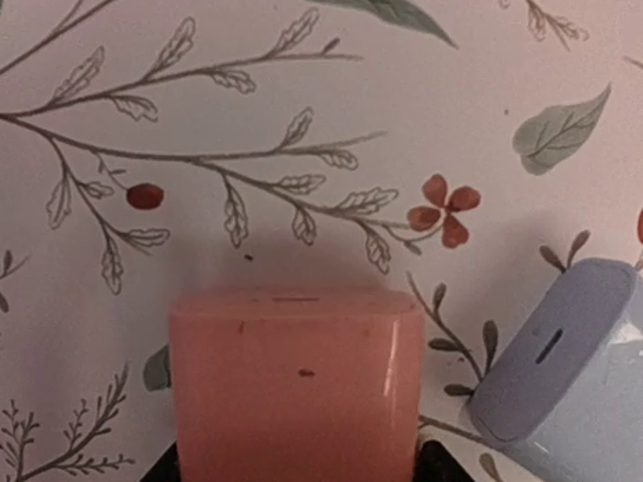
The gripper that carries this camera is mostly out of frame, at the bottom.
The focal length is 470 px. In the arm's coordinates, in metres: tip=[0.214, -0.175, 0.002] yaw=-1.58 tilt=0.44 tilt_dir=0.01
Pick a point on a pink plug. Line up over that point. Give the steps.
Pink plug: at (294, 413)
Where the gripper would land: (307, 468)
Error right in the picture ≈ -0.002 m
Error up in the picture ≈ 0.023 m
Picture right, in the arm's axes = (cos(yaw), sin(yaw)) = (cos(-1.58), sin(-1.58)) = (-0.009, -1.000)
Picture up, in the arm's axes = (-sin(yaw), cos(yaw)) = (1.000, -0.009)
Move = error right × picture right + error up × picture up = -0.002 × (-0.009, -1.000) + 0.023 × (1.000, -0.009) = (0.023, 0.002) m
Goal = tip + move = (0.214, -0.175) + (0.023, 0.002) = (0.237, -0.173) m
Distance to move = √(0.023² + 0.002²) = 0.023 m
Lined up to begin with (within 0.02 m)? 0.023 ≥ 0.02, so no
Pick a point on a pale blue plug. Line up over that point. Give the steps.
Pale blue plug: at (595, 384)
Where the gripper would land: (307, 468)
Error right in the picture ≈ 0.049 m
Error up in the picture ≈ 0.025 m
Picture right, in the arm's axes = (cos(yaw), sin(yaw)) = (cos(-1.58), sin(-1.58)) = (-0.009, -1.000)
Picture up, in the arm's axes = (-sin(yaw), cos(yaw)) = (1.000, -0.009)
Move = error right × picture right + error up × picture up = 0.049 × (-0.009, -1.000) + 0.025 × (1.000, -0.009) = (0.025, -0.049) m
Goal = tip + move = (0.214, -0.175) + (0.025, -0.049) = (0.239, -0.224) m
Distance to move = √(0.025² + (-0.049)²) = 0.055 m
Lined up to begin with (within 0.02 m)? 0.055 ≥ 0.02, so no
